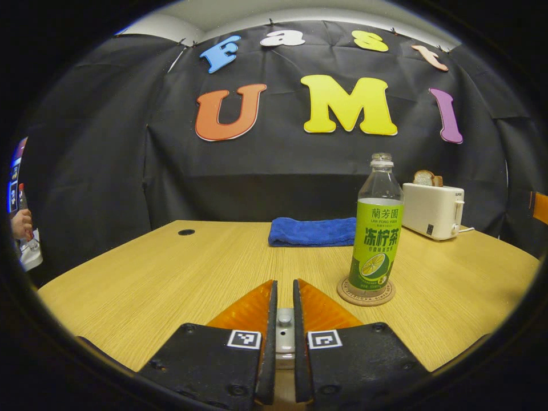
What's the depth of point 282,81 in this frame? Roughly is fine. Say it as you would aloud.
fifty-five centimetres
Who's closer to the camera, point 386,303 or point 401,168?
point 386,303
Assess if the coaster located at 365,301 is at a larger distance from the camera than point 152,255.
no
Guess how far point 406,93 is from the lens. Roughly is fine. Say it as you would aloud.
forty-two centimetres
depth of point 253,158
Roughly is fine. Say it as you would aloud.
sixty centimetres
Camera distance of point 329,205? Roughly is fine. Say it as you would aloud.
fifty-seven centimetres
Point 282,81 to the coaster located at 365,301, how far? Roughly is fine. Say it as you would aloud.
eighty centimetres
